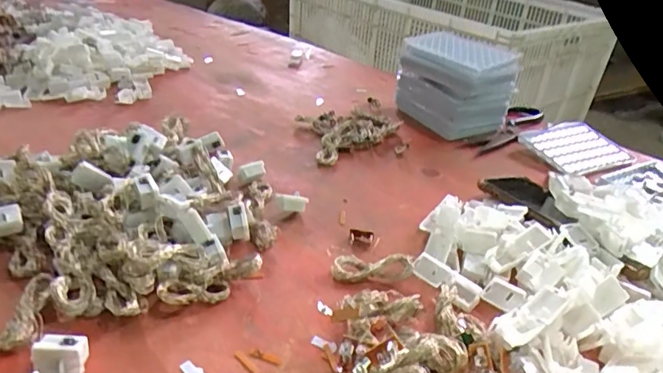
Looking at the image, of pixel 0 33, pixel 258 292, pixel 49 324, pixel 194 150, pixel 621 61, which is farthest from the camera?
pixel 621 61

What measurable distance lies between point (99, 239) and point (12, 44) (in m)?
0.59

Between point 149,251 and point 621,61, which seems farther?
point 621,61

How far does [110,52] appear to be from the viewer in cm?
70.5

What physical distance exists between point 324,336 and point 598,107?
91.14 inches

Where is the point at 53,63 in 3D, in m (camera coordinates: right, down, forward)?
(-0.382, -0.169, 0.659)

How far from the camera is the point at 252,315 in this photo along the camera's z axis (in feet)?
1.10

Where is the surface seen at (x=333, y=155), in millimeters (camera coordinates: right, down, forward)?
(2, -35, 547)

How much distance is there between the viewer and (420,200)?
48.9 cm

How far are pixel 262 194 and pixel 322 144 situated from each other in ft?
0.43

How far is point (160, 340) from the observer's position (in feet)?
1.03

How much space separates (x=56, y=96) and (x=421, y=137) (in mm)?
479

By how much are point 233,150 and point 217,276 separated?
0.738 ft

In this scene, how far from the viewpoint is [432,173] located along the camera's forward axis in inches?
21.26

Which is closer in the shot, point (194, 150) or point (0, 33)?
point (194, 150)

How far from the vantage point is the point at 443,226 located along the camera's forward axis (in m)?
0.41

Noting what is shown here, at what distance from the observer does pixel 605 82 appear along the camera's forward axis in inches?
91.04

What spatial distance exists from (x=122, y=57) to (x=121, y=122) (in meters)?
0.17

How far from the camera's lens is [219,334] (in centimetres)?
31.8

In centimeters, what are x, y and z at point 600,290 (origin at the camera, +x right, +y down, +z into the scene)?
(18.6, 7.2, 33.3)

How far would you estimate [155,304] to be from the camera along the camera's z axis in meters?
0.33

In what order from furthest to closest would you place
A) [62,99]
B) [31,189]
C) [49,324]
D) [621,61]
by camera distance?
[621,61] > [62,99] > [31,189] > [49,324]

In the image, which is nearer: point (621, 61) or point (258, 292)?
point (258, 292)
